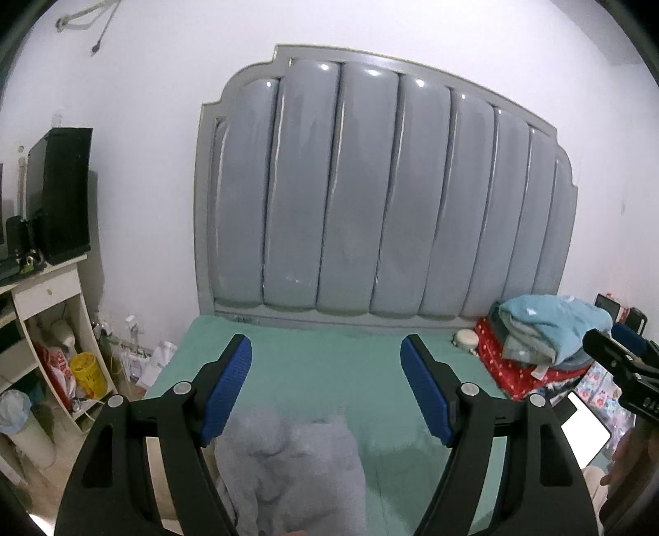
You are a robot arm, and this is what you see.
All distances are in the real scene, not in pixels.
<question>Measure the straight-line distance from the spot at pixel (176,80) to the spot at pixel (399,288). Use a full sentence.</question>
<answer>The direct distance between the spot at pixel (176,80) and the spot at pixel (399,288) works out to 108.5 centimeters.</answer>
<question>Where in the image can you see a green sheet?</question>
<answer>(330,371)</answer>
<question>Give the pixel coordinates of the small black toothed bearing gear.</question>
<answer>I can't spot any small black toothed bearing gear.</answer>
